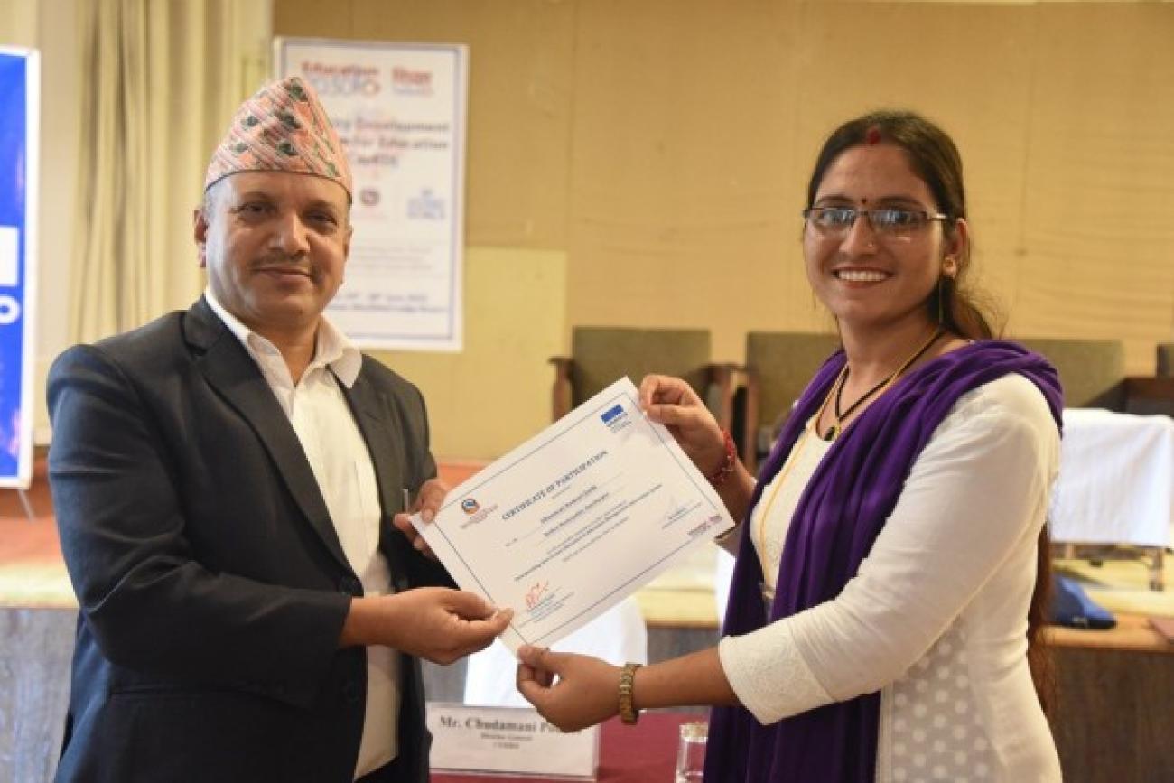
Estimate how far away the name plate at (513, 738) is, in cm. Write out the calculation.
Endpoints: (431, 736), (599, 747)
Actual span ≈ 27.9 cm
Apparent span = sqrt((599 - 431)^2 + (747 - 736)^2) = 168 px
Focal length ≈ 1030 px
Depth = focal length * actual span / apparent span = 1030 * 27.9 / 168 = 171.1 cm
